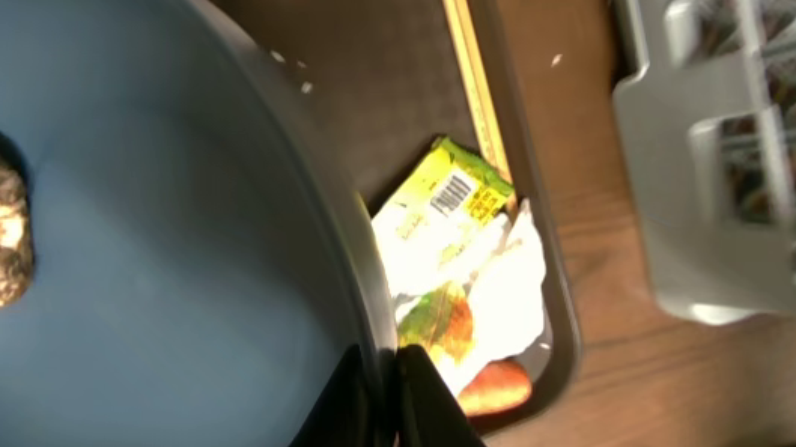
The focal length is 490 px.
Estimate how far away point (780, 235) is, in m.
0.250
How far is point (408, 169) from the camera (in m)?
0.306
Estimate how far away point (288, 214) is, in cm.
11.4
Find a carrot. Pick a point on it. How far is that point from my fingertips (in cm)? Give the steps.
Where the fingertips would meet: at (381, 369), depth ~ 9.5 cm
Carrot: at (497, 392), depth ~ 29.1 cm
Ahead = object depth - fingertip depth = 29.1 - 9.5 = 19.6 cm
Right of the fingertips ~ 6.7 cm
Down from the fingertips ~ 8.3 cm
Straight-line distance = sqrt(ahead**2 + right**2 + down**2) = sqrt(19.6**2 + 6.7**2 + 8.3**2) = 22.3 cm
